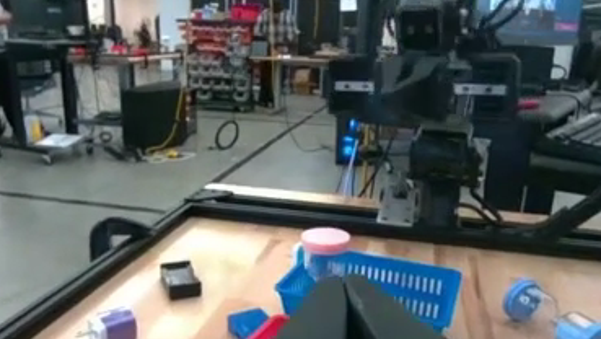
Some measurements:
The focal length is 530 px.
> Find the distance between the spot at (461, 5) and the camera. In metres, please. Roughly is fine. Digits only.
0.54
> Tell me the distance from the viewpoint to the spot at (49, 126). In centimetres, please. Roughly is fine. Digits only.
474
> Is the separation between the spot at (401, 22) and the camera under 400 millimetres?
No
